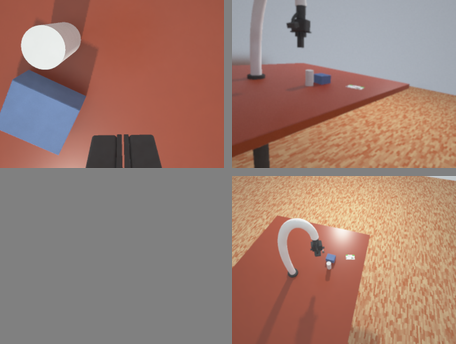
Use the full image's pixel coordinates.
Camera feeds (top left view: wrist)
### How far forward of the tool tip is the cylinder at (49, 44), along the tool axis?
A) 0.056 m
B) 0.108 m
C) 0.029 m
B) 0.108 m

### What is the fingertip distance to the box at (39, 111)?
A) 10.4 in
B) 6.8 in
B) 6.8 in

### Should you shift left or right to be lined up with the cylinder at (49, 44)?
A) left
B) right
A) left

